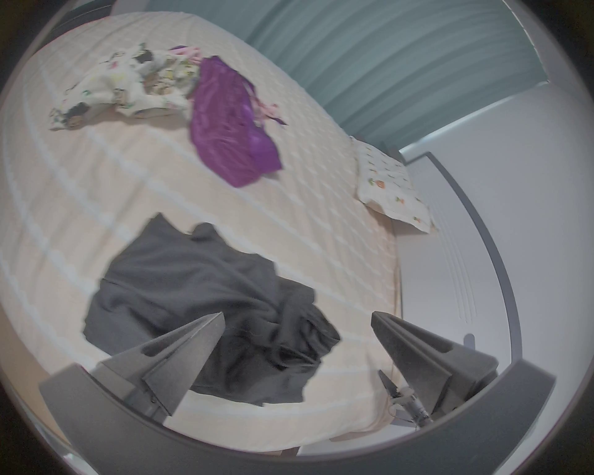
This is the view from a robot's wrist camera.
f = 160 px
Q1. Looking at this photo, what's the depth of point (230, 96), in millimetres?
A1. About 249 millimeters

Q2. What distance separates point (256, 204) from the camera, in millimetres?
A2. About 277 millimeters

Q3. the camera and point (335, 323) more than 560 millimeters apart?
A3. No

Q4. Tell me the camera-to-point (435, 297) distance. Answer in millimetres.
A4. About 468 millimeters

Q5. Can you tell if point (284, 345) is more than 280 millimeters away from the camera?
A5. No

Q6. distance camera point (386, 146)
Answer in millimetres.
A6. About 1208 millimeters

